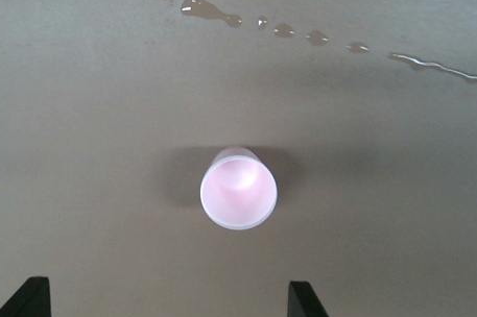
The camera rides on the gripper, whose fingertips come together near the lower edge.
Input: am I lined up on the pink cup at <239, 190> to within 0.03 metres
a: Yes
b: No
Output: b
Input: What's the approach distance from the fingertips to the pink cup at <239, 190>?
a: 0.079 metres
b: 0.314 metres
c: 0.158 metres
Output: b
